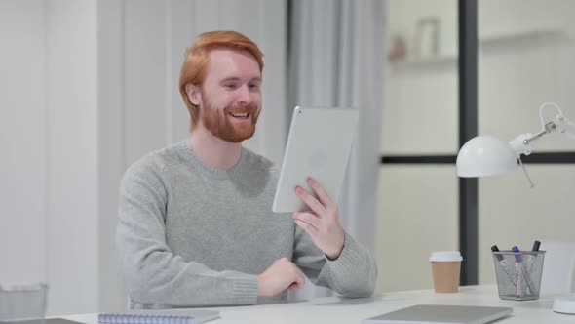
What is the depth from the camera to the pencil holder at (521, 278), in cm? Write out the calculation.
Opposite edges: (491, 252), (545, 252)
Physical span across the line of sight ≈ 13.2 cm
Span in pixels = 545 - 491 = 54 px
Focal length ≈ 930 px
Depth = focal length · physical span / span in pixels = 930 · 13.2 / 54 = 227.3 cm
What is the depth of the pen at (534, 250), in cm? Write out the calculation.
Opposite edges: (537, 240), (531, 265)
Physical span across the line of sight ≈ 6.5 cm
Span in pixels = √((537 - 531)² + (265 - 240)²) = 26 px
Depth = focal length · physical span / span in pixels = 930 · 6.5 / 26 = 232.5 cm
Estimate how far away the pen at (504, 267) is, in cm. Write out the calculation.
Opposite edges: (492, 245), (515, 284)
Physical span across the line of sight ≈ 11.3 cm
Span in pixels = √((515 - 492)² + (284 - 245)²) = 45 px
Depth = focal length · physical span / span in pixels = 930 · 11.3 / 45 = 233.5 cm
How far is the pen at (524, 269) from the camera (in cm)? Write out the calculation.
Opposite edges: (517, 246), (520, 299)
Physical span across the line of sight ≈ 13.0 cm
Span in pixels = √((520 - 517)² + (299 - 246)²) = 53 px
Depth = focal length · physical span / span in pixels = 930 · 13.0 / 53 = 228.1 cm
